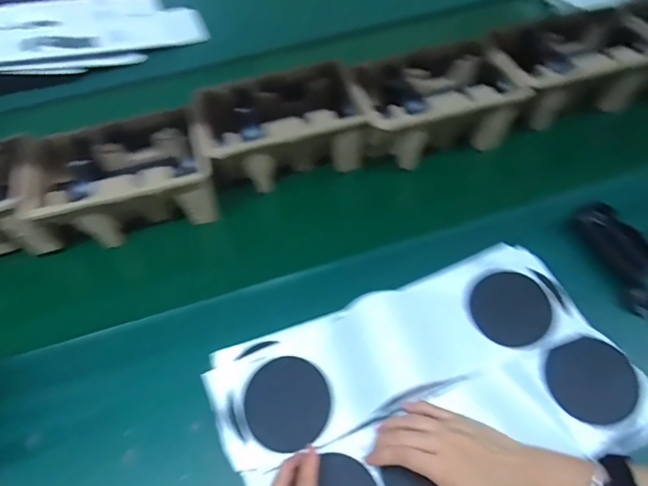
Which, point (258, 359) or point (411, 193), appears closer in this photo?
point (258, 359)

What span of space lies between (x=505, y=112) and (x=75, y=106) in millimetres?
826

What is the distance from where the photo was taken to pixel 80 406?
0.482 metres

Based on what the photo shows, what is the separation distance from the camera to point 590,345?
48.7cm

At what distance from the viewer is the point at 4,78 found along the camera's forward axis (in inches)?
32.05

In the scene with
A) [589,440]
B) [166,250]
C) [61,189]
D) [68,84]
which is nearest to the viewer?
[589,440]

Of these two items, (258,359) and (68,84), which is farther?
(68,84)

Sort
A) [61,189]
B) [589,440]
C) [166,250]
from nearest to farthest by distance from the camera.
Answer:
[589,440] → [61,189] → [166,250]

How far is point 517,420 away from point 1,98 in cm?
102.3

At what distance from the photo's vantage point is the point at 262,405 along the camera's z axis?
18.00 inches

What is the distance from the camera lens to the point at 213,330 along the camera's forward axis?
524mm

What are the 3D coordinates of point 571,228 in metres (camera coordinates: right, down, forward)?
(0.313, -0.019, 0.569)

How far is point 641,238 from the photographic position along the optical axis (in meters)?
0.559

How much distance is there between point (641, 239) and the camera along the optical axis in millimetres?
559

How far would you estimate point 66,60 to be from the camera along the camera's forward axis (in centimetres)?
83.1

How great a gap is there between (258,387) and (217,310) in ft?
0.372

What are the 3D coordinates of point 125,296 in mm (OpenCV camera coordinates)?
(-311, 83, 678)

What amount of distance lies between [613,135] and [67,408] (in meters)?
0.882

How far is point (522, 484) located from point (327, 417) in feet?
0.606

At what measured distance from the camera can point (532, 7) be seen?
3.454 ft

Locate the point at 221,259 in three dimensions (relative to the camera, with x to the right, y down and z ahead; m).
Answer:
(-0.159, 0.025, 0.672)

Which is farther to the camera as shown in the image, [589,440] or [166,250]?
[166,250]

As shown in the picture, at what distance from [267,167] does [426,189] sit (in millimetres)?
244
